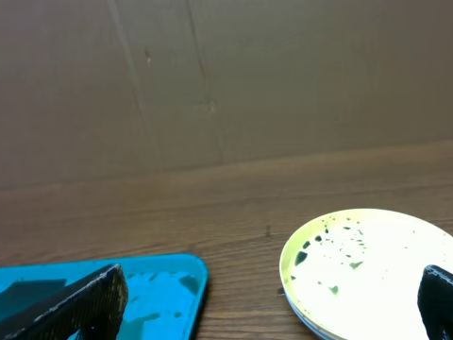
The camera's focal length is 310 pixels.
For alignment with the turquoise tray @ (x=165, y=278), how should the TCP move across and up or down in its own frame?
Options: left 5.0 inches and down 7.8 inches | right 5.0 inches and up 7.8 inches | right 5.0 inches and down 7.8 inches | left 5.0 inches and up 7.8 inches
left 5.0 inches and down 7.8 inches
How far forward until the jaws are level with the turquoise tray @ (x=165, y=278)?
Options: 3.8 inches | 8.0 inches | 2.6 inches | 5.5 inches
8.0 inches
